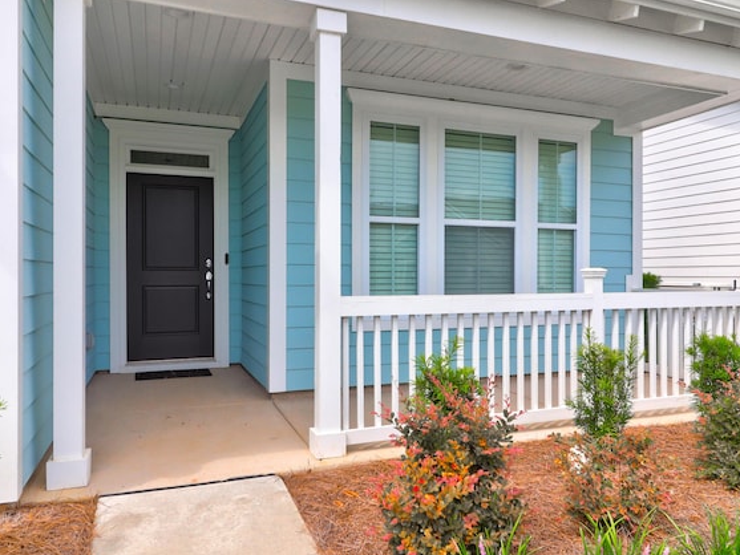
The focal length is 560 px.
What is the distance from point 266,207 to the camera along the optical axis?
4.48 m

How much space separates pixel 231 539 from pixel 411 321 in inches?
61.7

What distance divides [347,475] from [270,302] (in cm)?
193

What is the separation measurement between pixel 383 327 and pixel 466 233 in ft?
3.77

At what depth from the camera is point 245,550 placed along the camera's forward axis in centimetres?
199

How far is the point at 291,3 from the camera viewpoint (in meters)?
2.89

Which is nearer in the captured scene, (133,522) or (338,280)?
(133,522)

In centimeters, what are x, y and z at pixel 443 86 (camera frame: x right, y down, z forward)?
(62, -162, 478)

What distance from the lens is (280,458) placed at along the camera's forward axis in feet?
9.65

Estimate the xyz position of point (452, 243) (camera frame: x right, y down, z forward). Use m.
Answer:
(0.72, -0.30, 4.89)

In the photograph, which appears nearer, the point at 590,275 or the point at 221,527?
the point at 221,527

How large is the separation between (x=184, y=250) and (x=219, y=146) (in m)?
1.07

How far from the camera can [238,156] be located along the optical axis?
5591 millimetres

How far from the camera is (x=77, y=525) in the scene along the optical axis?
217 centimetres

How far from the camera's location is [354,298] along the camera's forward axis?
3.11 meters

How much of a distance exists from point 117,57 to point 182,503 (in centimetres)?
322

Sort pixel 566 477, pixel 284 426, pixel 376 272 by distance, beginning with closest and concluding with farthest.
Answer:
pixel 566 477
pixel 284 426
pixel 376 272

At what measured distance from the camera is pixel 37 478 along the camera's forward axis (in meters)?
2.65

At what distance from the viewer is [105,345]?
520 centimetres

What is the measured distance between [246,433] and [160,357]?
2.36m

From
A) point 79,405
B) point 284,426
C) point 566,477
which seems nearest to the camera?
point 566,477

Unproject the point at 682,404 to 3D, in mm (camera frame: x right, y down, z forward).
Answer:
(2221, 903, 3959)

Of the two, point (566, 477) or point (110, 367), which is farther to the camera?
point (110, 367)
